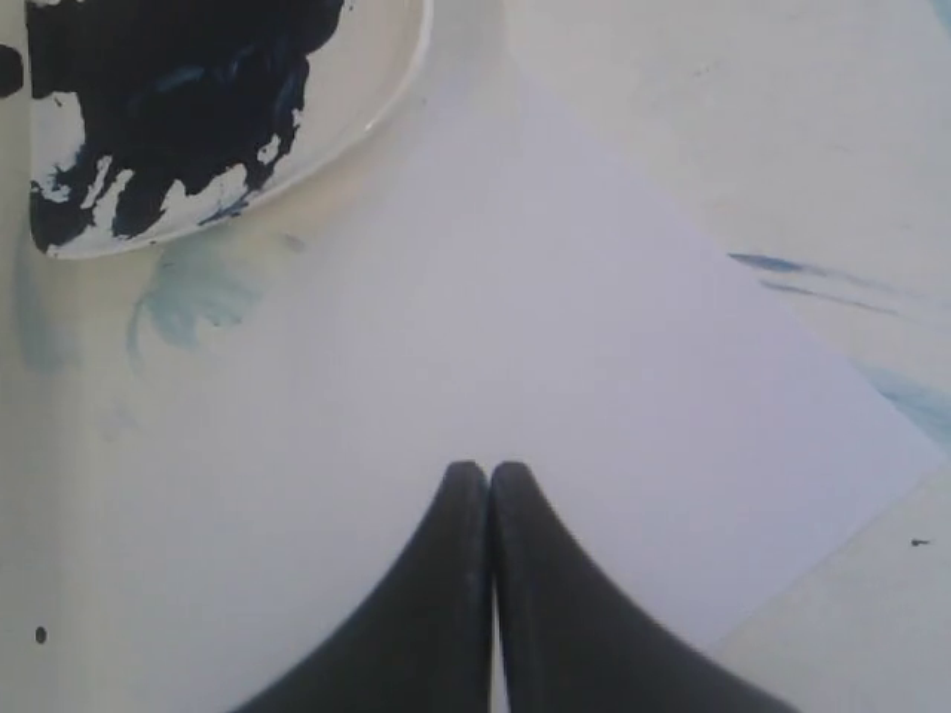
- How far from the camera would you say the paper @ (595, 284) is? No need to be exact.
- 24cm
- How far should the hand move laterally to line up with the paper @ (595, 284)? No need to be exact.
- right 4cm
